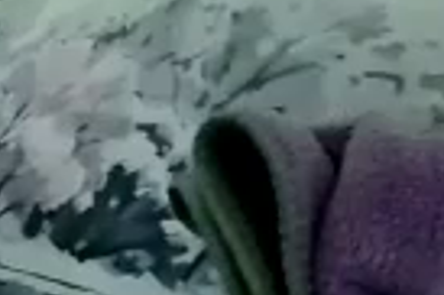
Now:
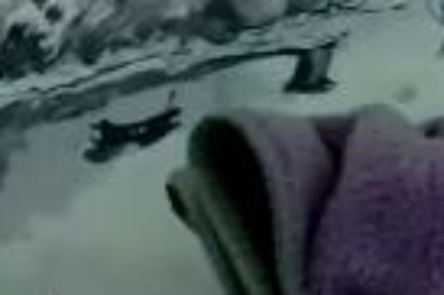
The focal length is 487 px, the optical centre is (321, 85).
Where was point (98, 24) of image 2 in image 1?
hidden
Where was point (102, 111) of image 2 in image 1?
out of view
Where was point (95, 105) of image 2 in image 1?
out of view
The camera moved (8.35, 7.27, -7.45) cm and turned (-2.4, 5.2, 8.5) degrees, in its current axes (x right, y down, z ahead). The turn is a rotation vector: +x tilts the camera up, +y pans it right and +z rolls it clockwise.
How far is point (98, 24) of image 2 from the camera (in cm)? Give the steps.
Same point in image 1: hidden, so can't triangulate
Depth by eye ≈ 22.1 cm
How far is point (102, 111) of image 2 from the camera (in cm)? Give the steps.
Same point in image 1: out of view, so can't triangulate
Depth by eye ≈ 19.1 cm
